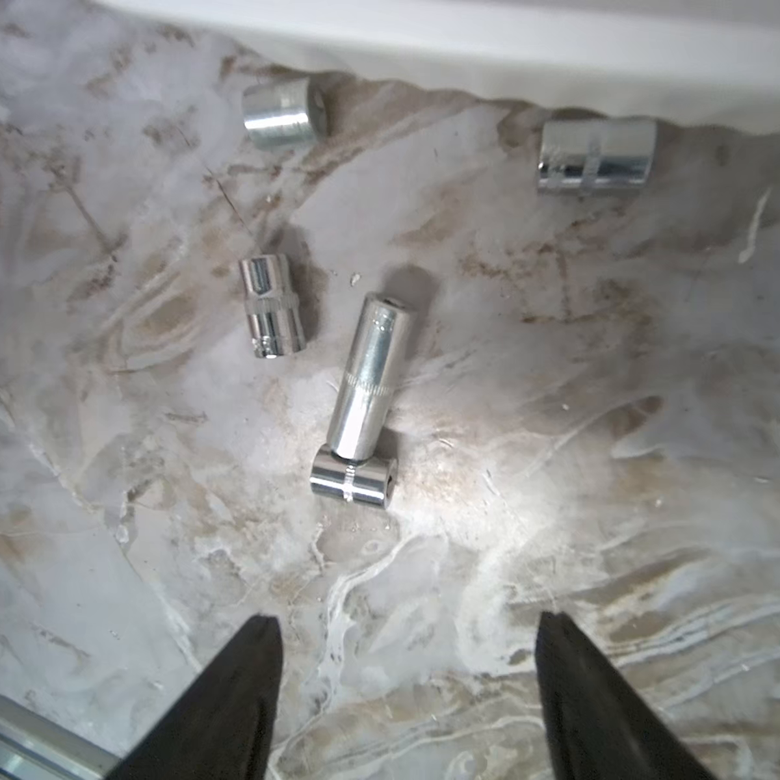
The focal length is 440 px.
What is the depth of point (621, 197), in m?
0.12
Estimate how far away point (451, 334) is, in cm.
13.9
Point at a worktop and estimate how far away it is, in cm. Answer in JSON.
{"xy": [742, 439], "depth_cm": 12.7}
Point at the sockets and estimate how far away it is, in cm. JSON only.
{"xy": [271, 314], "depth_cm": 13.4}
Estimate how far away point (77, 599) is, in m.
0.21
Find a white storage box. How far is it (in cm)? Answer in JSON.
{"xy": [539, 26], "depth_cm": 5.9}
